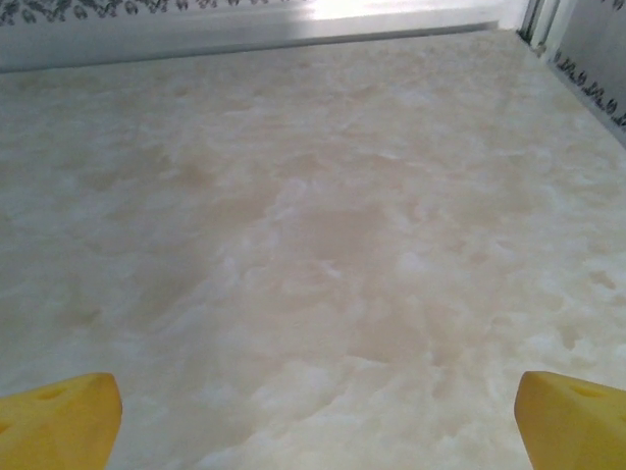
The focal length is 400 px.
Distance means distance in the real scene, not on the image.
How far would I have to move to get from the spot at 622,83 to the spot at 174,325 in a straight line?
463 mm or so.
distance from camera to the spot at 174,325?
The spot at 174,325 sits about 228 mm away.
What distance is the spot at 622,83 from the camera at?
It's roughly 391 mm from the lens.
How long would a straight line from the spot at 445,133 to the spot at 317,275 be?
Straight line: 179 mm.
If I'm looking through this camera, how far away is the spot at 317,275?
About 245 mm.
